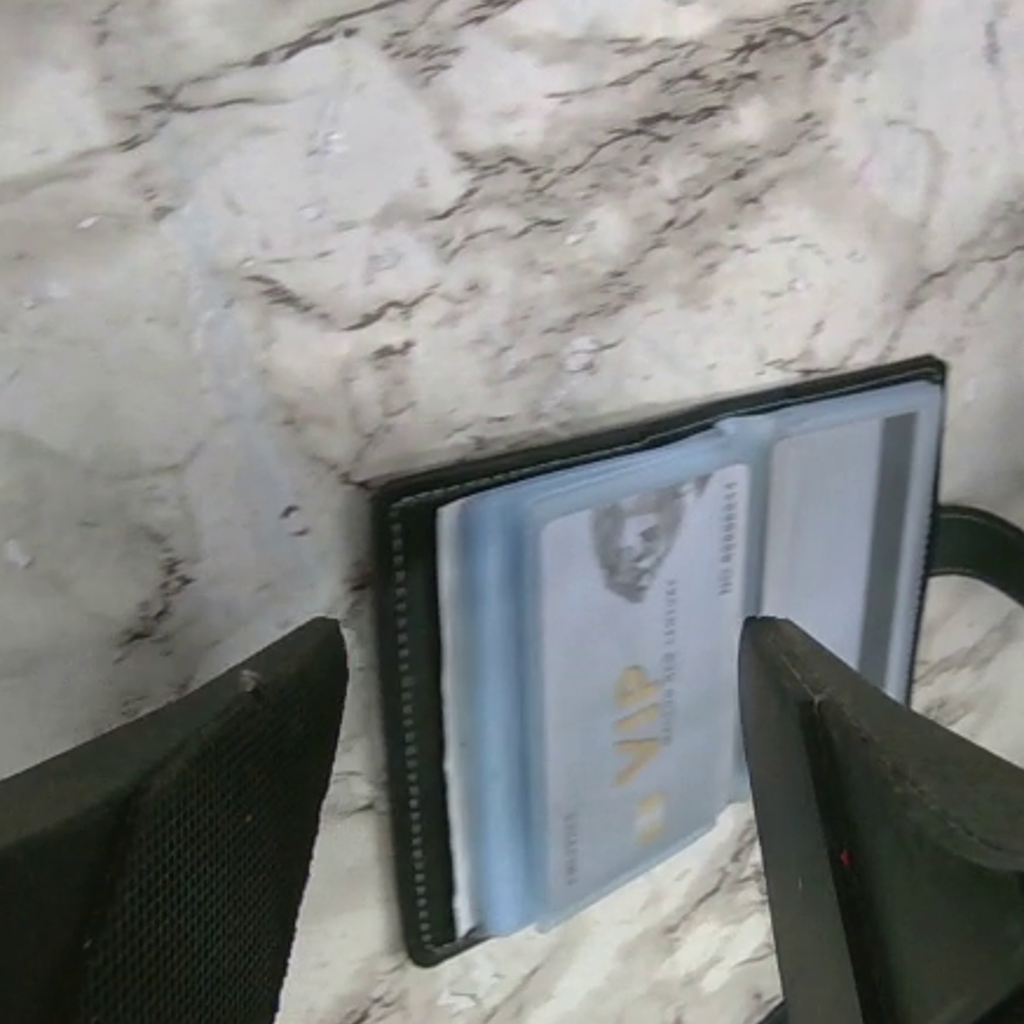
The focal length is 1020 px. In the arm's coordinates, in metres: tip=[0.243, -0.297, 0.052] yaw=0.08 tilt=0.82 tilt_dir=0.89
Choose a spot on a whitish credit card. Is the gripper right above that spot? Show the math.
Whitish credit card: pixel (640, 556)
Spot straight below the gripper: (435, 573)
Gap right in the image ≈ 0.041 m
Gap up in the image ≈ -0.004 m
Image right, in the arm's axes = (cos(yaw), sin(yaw)) = (cos(0.08), sin(0.08)) = (0.997, 0.080)
Image up, in the arm's axes = (-sin(yaw), cos(yaw)) = (-0.080, 0.997)
Move = gap right × image right + gap up × image up = 0.041 × (0.997, 0.080) + (-0.004) × (-0.080, 0.997) = (0.041, -0.001) m
New position = tip + move = (0.243, -0.297) + (0.041, -0.001) = (0.284, -0.298) m
Length of the move = √(0.041² + (-0.001)²) = 0.041 m
Lined up (within 0.02 m)? 0.041 ≥ 0.02, so no
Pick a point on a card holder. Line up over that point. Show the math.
Card holder: pixel (404, 500)
Spot straight below the gripper: (435, 573)
Gap right in the image ≈ -0.004 m
Gap up in the image ≈ 0.013 m
Image right, in the arm's axes = (cos(yaw), sin(yaw)) = (cos(0.08), sin(0.08)) = (0.997, 0.080)
Image up, in the arm's axes = (-sin(yaw), cos(yaw)) = (-0.080, 0.997)
Move = gap right × image right + gap up × image up = -0.004 × (0.997, 0.080) + 0.013 × (-0.080, 0.997) = (-0.005, 0.013) m
New position = tip + move = (0.243, -0.297) + (-0.005, 0.013) = (0.238, -0.284) m
Length of the move = √((-0.005)² + 0.013²) = 0.014 m
Lined up before moving (within 0.02 m)? 0.014 < 0.02, so yes
